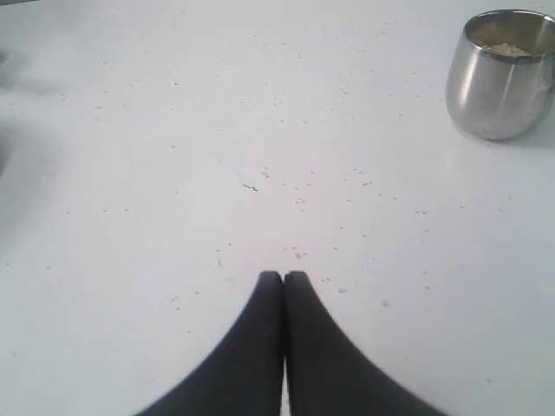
Fingertips to the cup at column 503, row 74: how far? Round it.
About 10 inches
